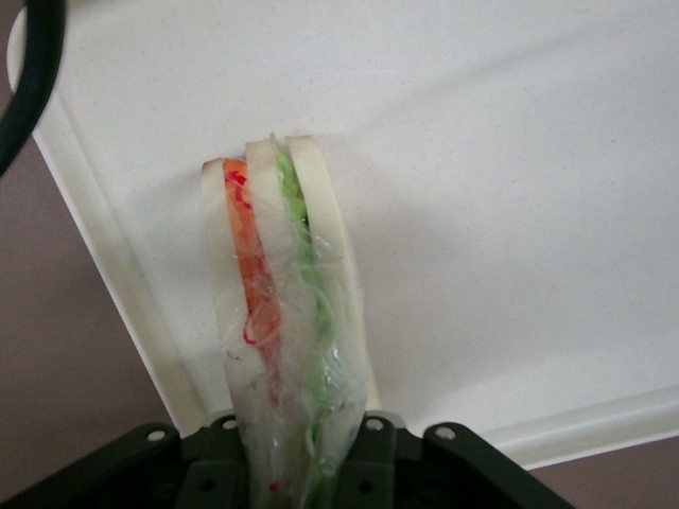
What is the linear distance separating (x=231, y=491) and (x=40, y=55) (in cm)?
18.5

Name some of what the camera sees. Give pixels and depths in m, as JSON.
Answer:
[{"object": "sandwich", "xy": [284, 319], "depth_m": 0.122}, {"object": "tray", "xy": [508, 160], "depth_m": 0.176}]

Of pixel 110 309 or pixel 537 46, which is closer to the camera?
pixel 537 46

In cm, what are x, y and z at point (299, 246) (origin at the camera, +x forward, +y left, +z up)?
(13.1, 1.4, 0.4)

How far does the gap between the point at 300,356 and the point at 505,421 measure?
0.476 feet

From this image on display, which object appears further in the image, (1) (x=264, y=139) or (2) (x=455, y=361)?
(2) (x=455, y=361)

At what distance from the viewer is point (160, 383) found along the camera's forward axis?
0.661 ft

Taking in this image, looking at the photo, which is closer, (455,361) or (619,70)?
(619,70)

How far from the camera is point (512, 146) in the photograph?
0.573ft

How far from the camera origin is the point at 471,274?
190 mm

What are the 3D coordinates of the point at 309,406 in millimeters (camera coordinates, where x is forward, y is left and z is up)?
(112, 9, -40)

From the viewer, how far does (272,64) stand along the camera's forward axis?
16.8 centimetres

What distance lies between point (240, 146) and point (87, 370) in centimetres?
14.2

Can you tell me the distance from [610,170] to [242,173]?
15.5 cm

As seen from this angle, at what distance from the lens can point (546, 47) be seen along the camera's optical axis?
164mm

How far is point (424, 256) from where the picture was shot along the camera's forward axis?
0.188 m

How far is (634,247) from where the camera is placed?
0.608ft

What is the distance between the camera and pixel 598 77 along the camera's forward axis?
0.167 m
